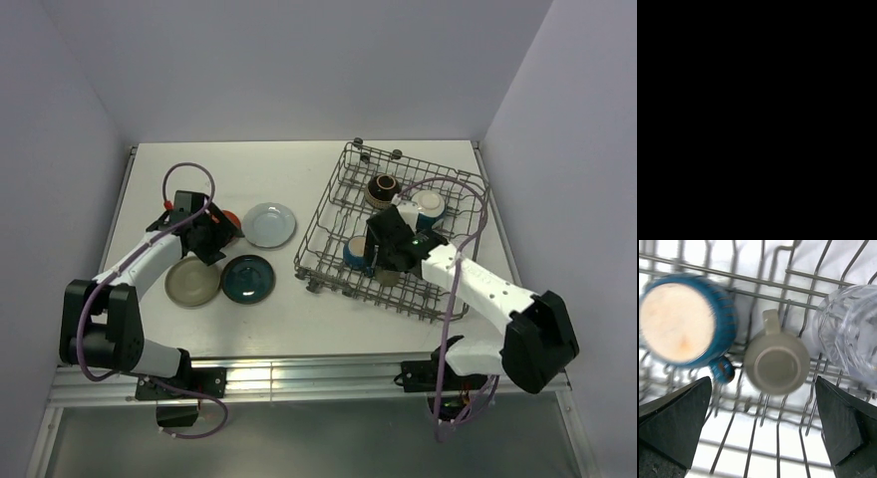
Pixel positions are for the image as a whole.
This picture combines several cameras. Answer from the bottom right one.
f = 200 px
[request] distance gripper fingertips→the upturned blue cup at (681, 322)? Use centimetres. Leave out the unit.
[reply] 7.8
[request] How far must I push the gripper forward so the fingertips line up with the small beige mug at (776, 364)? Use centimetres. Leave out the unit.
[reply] 2.1
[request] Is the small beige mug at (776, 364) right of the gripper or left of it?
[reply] right
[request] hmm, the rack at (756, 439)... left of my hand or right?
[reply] left
